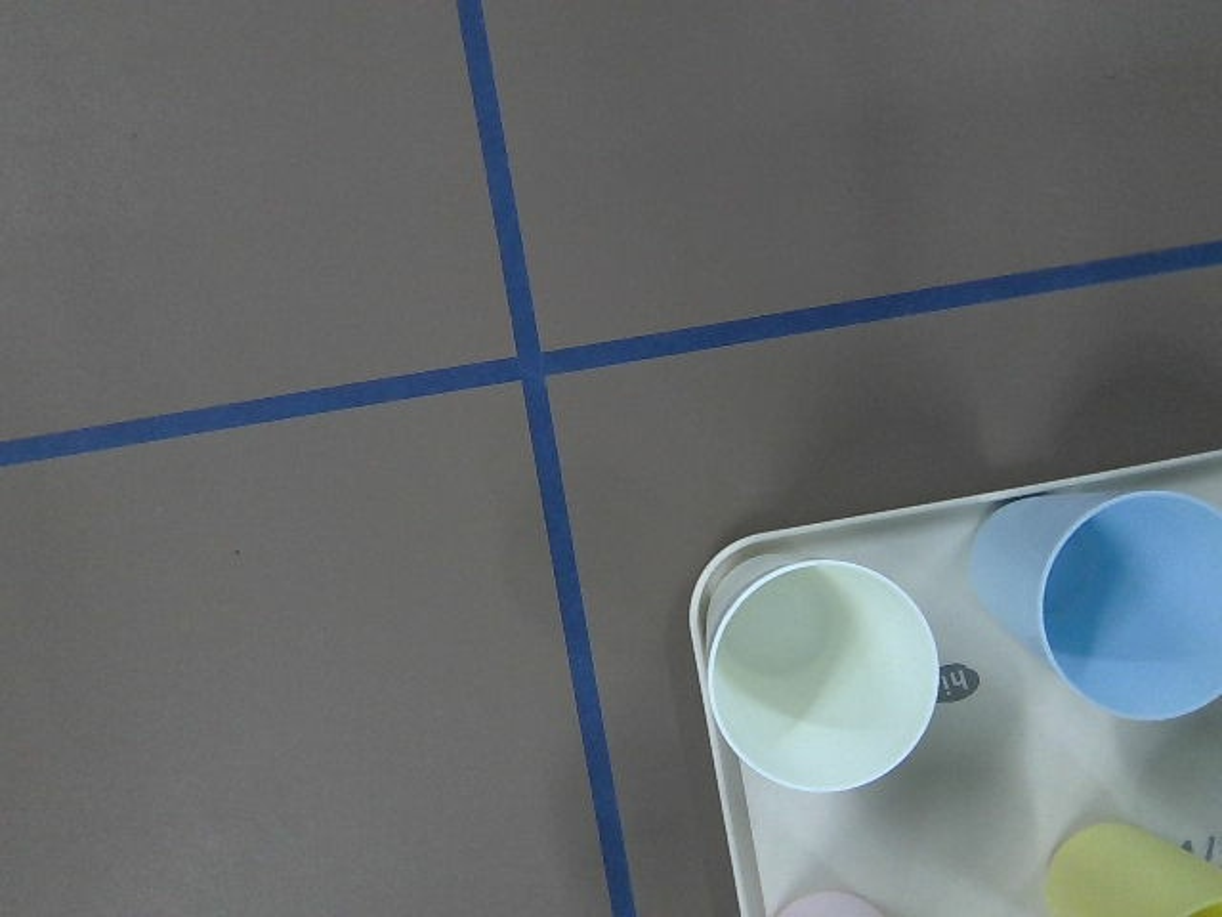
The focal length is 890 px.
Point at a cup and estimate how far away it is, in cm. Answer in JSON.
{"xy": [1104, 581], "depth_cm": 35.7}
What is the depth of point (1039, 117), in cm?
36.9
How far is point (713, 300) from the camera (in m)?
0.369
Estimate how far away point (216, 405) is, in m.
0.367
